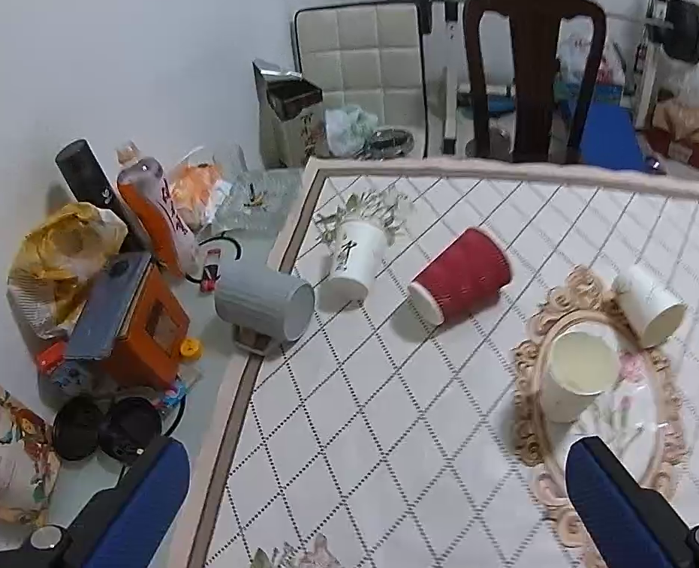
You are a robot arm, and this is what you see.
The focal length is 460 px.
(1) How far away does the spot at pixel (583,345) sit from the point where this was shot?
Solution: 40.6cm
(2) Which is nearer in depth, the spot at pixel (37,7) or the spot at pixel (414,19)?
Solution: The spot at pixel (37,7)
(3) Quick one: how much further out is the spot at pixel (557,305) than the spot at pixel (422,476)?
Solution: 11.2cm
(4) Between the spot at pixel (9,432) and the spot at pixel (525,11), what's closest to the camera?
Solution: The spot at pixel (9,432)
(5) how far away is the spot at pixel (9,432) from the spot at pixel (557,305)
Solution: 70.5cm
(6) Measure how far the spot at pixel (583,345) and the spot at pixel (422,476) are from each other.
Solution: 20.9cm
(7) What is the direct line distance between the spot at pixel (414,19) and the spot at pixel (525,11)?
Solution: 34.1cm
